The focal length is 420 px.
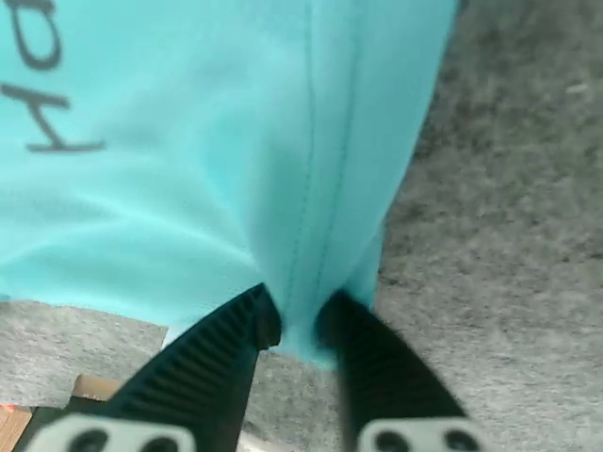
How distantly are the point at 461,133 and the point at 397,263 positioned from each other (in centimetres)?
4.8

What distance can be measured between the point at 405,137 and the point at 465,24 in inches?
0.97

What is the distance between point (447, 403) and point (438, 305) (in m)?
0.06

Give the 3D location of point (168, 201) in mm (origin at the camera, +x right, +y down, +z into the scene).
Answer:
(-41, -7, 121)

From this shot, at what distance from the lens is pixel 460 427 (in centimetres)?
7.5

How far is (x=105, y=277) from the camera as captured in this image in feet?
0.50

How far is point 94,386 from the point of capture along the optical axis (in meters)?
0.26

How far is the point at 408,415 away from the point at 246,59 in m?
0.08

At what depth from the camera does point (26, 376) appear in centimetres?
26.1

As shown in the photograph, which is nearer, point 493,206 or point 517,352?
point 493,206

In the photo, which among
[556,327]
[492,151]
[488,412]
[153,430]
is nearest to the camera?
[153,430]

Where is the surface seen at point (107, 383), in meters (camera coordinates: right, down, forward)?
(-0.119, 0.092, 0.250)

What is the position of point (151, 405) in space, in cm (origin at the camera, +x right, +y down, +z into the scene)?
(-3.1, 3.4, 8.2)

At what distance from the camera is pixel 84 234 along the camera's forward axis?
14.0cm

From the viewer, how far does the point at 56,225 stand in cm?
13.8

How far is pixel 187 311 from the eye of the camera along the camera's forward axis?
0.508 ft

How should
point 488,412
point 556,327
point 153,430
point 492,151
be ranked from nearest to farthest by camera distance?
point 153,430 → point 492,151 → point 556,327 → point 488,412

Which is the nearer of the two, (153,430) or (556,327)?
(153,430)

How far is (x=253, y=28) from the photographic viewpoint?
0.08 meters

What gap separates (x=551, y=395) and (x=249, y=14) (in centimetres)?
17.9

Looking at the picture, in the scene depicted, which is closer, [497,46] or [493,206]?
[497,46]

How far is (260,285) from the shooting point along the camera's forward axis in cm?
13.0

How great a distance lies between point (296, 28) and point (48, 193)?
94 millimetres
